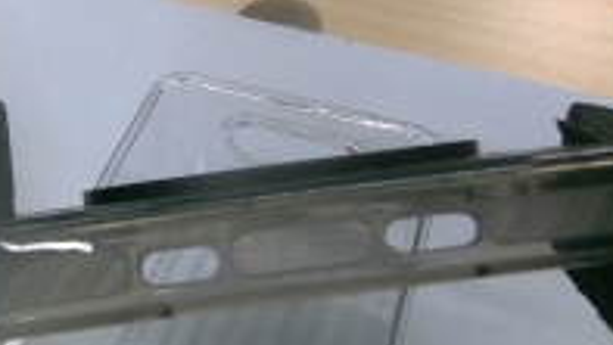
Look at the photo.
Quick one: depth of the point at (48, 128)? The point at (48, 128) sits about 31.0 cm away.
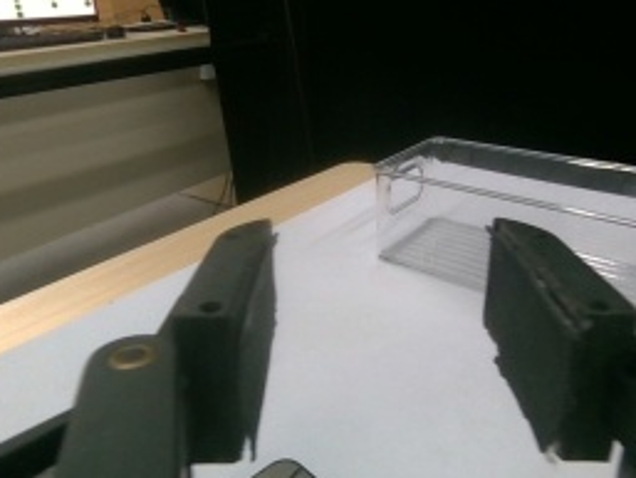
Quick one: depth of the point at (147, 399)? The point at (147, 399) sits about 6.4 cm away.
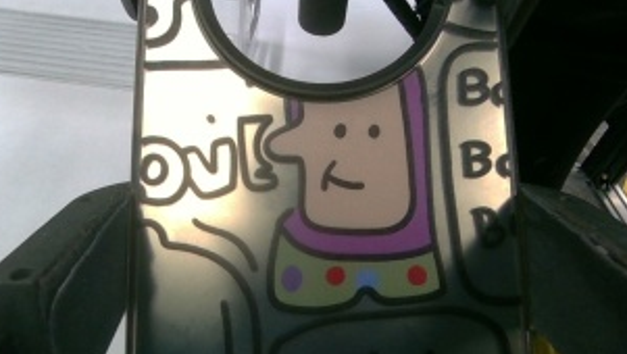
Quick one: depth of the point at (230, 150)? The point at (230, 150) sits about 8.3 cm away.
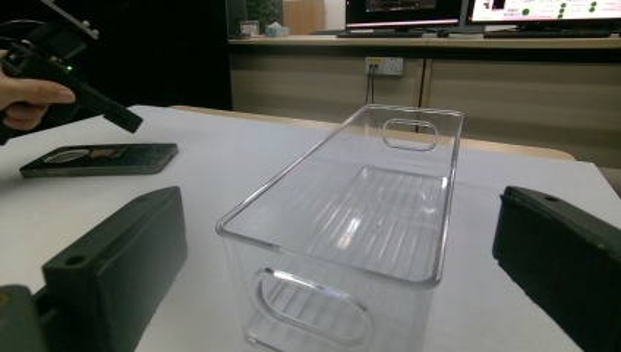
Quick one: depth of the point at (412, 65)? The point at (412, 65) sits about 142.2 cm away.
